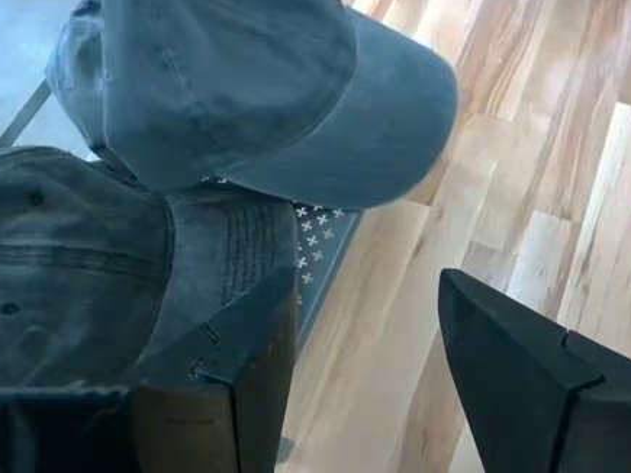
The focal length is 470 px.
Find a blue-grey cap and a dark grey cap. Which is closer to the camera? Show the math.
Blue-grey cap: pixel (227, 79), depth ≈ 27.5 cm
Dark grey cap: pixel (68, 269), depth ≈ 24.3 cm
Depths: 24.3 < 27.5
Closer: dark grey cap
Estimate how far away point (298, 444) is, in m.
0.39
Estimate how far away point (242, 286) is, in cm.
26.8
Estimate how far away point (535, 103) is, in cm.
48.5
